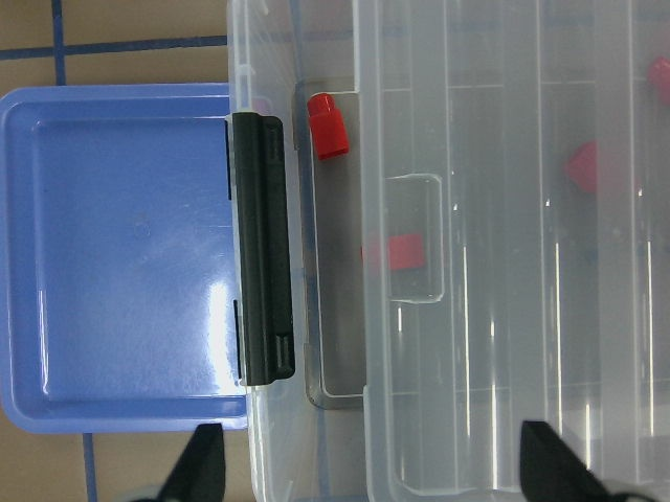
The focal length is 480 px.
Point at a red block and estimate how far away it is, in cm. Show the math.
Location: (327, 124)
Endpoints: (320, 94), (334, 156)
Span in the image = sqrt((334 - 320)^2 + (156 - 94)^2) = 64 px
Real span ≈ 5.9 cm
Distance from the camera = focal length * real span / span in the image = 480 * 5.9 / 64 = 44.2 cm
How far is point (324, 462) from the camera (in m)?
0.49
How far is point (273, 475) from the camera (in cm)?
32.4
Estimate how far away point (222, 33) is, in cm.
49.1
